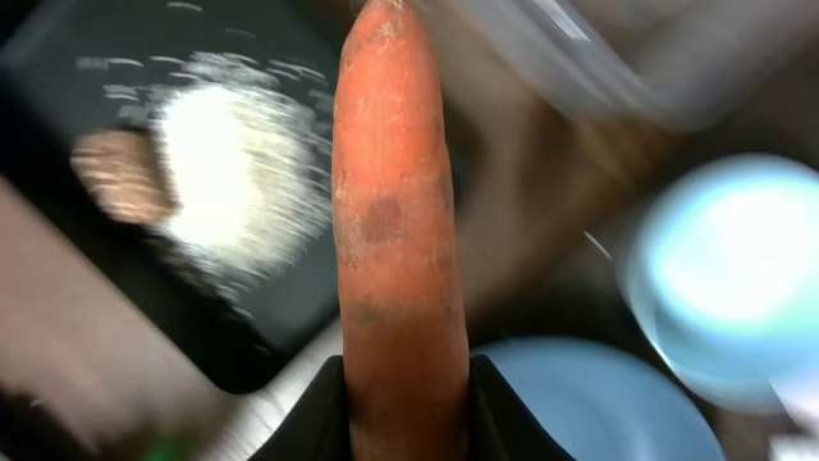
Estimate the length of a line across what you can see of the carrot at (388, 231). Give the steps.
True size ≈ 2.4 cm
Opposite edges: (335, 235), (453, 227)
Size in the image = sqrt((453 - 335)^2 + (235 - 227)^2) = 118 px
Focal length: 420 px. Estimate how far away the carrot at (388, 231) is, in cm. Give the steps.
Depth = focal length * true size / size in the image = 420 * 2.4 / 118 = 8.5 cm
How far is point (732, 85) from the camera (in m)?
0.241
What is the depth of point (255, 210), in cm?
25.7
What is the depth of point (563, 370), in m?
0.256
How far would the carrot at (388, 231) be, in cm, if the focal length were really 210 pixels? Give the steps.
Depth = focal length * true size / size in the image = 210 * 2.4 / 118 = 4.3 cm
